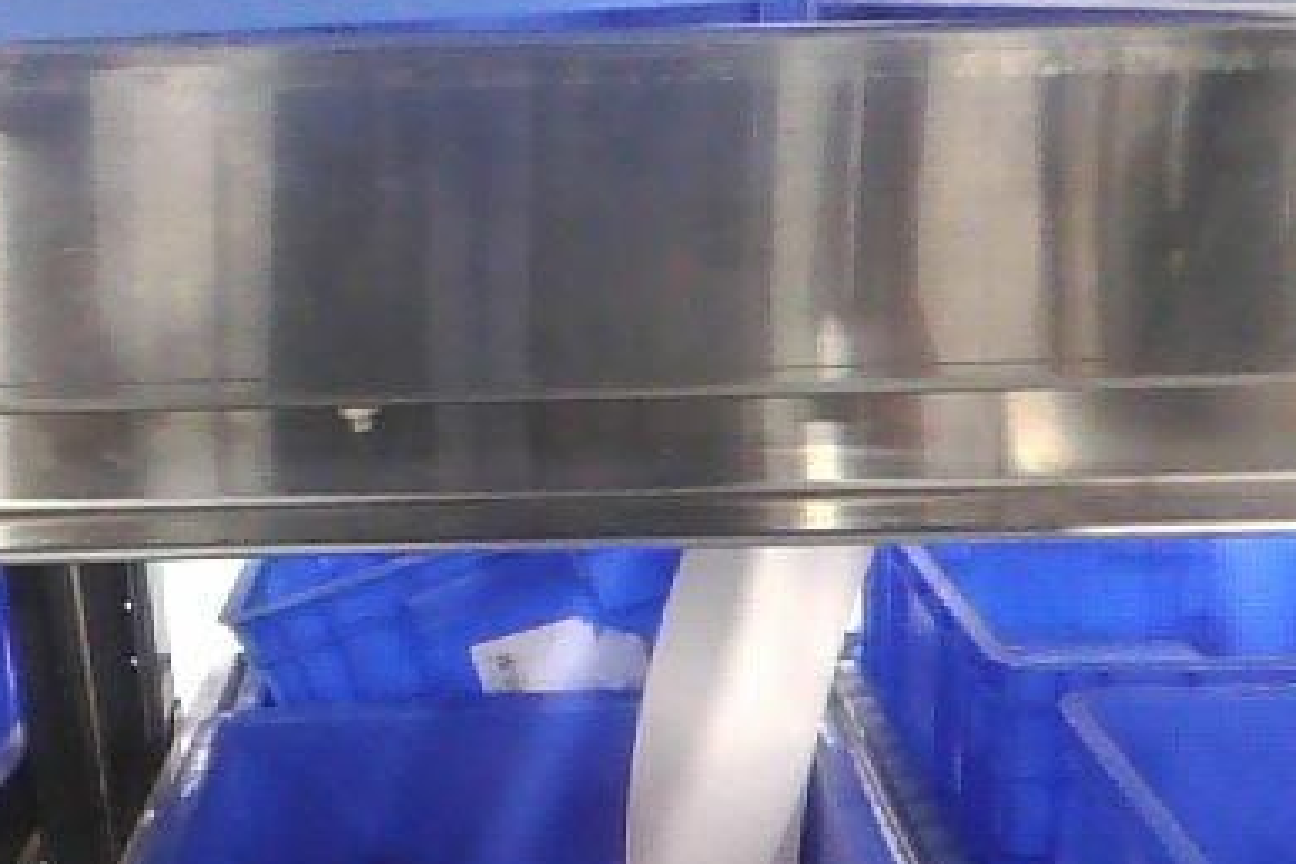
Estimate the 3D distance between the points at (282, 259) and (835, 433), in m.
0.122
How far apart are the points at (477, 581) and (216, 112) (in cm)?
64.8
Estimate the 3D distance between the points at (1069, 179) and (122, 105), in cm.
17.6
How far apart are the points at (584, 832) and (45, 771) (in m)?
0.531
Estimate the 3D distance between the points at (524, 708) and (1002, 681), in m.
0.299
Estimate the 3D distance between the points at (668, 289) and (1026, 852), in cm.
81.8
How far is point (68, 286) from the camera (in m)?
0.307
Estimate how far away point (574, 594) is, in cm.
95.4
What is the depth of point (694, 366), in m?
0.316
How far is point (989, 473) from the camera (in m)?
0.352
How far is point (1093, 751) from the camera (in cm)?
93.4
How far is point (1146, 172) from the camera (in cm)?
30.9
